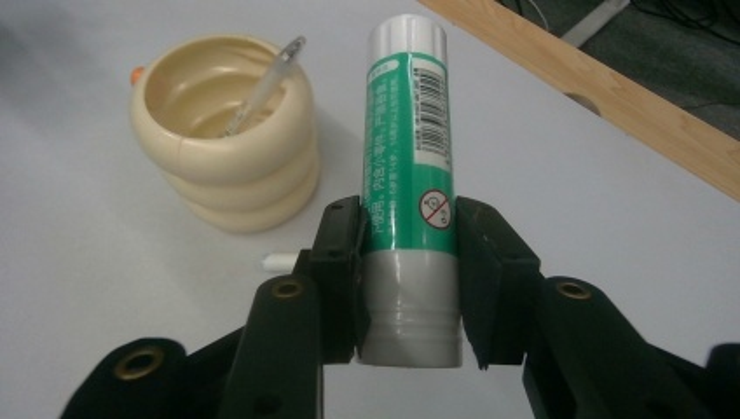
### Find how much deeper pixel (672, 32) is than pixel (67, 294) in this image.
113.4cm

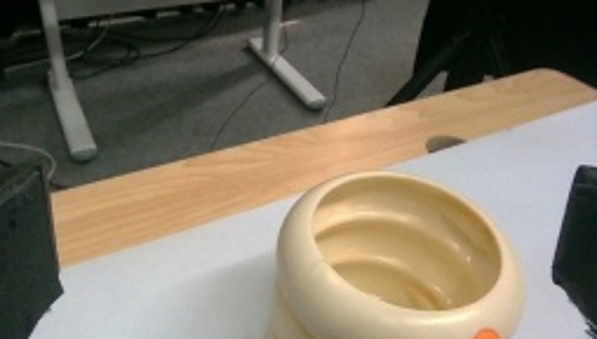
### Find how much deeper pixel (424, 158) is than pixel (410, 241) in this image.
16.6cm

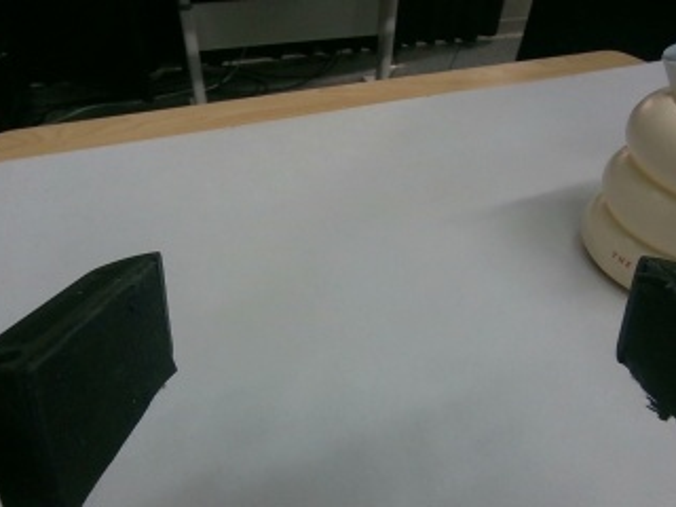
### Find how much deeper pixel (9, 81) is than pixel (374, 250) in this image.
115.4cm

